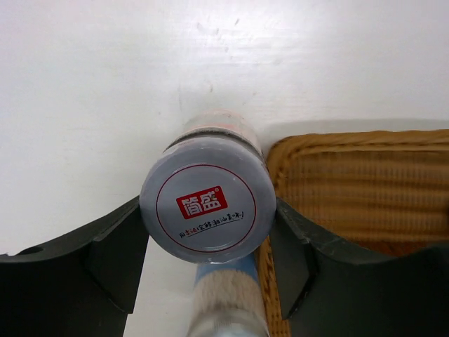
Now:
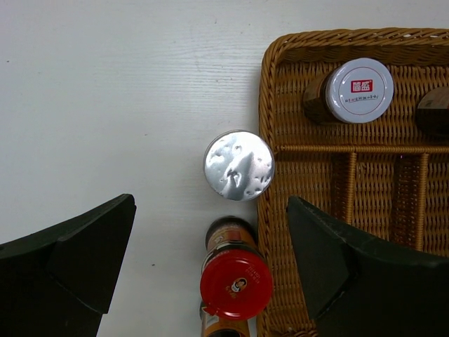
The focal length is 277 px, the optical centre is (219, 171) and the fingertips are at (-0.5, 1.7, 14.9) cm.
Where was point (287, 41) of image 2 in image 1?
[302, 145]
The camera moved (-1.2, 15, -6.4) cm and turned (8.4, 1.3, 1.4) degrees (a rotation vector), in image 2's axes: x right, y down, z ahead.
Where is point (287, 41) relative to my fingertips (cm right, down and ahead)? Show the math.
Same point in image 1: (302, 145)
Lens distortion: small
With the camera's turn undone = (302, 145) rotated by (-8.4, -1.3, -1.4) degrees = (295, 184)
Parallax in y = 184 − 41 = 143 px
Pixels from centre = 184 − 171 = 13 px
Depth = (focal length × move down − pixels from centre × move ahead) ÷ parallax = (277 × 15 − 13 × (-6.4)) ÷ 143 = (4155 − (-83.2)) ÷ 143 = 4238.2 ÷ 143 = 29.6 cm
Right of the camera = (x − centre x) × depth ÷ focal length = (287 − 219) × 29.6 ÷ 277 = 7.3 cm
Down from the camera = (y − centre y) × depth ÷ focal length = (41 − 171) × 29.6 ÷ 277 = -13.9 cm
Offset = (right, down, depth) − fingertips = (7.3, -13.9, 29.6) − (-0.5, 1.7, 14.9) = (7.8, -15.6, 14.7) cm
Between the fingers? no
